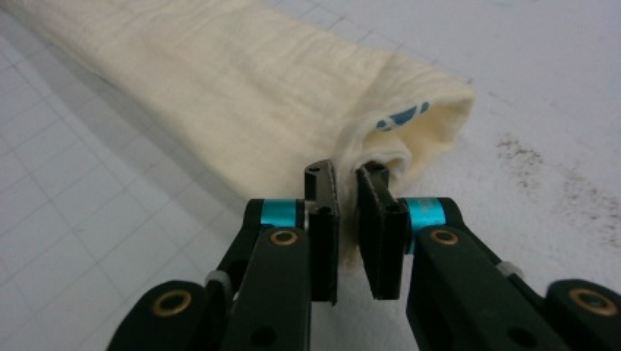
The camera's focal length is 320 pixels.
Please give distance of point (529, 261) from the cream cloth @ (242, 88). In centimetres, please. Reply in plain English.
roughly 12.6 cm
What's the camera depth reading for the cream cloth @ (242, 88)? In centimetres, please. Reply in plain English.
Estimated at 13.5 cm.
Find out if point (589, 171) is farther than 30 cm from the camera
no
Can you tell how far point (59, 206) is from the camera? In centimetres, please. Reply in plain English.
Roughly 12.8 cm.
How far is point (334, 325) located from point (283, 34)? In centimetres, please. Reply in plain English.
Looks like 13.0 cm.
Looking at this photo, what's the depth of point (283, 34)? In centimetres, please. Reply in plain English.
Its depth is about 15.4 cm.
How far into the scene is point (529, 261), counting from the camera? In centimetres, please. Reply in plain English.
It's about 10.8 cm away.
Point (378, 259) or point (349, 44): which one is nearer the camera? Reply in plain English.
Point (378, 259) sits closer.
